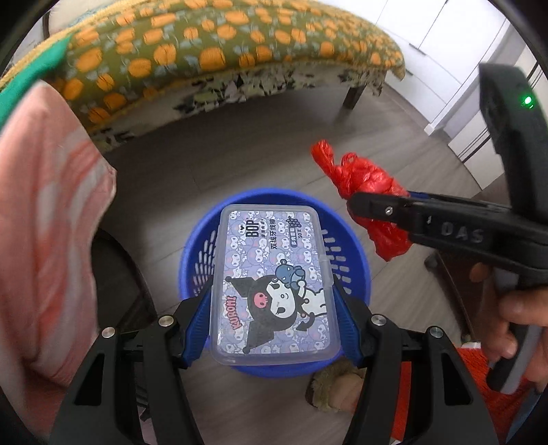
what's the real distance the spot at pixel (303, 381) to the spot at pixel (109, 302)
approx. 51.0 cm
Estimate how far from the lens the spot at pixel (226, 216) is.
approx. 11.6 cm
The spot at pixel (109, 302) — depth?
approx. 36.9 cm
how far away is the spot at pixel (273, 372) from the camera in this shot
approx. 19.6 cm
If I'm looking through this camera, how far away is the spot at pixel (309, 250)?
approx. 10.8 cm
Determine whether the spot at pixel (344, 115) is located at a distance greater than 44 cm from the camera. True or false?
true
